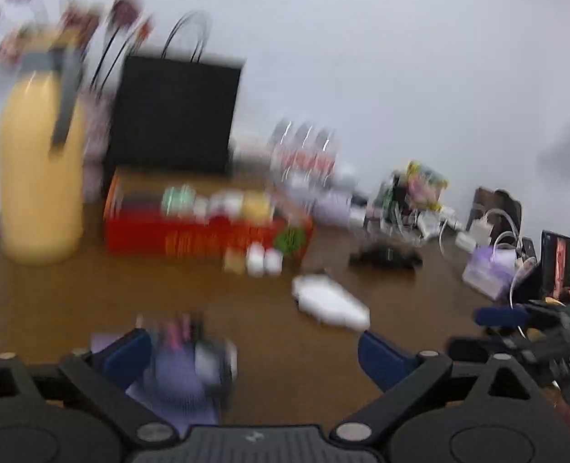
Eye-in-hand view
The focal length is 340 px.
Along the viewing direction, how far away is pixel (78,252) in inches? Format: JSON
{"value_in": 16.6}
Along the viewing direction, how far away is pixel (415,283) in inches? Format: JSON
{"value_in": 23.4}
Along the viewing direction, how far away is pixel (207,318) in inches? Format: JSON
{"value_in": 14.4}
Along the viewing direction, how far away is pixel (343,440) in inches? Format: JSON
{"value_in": 2.2}
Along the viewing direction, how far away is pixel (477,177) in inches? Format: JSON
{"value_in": 47.1}
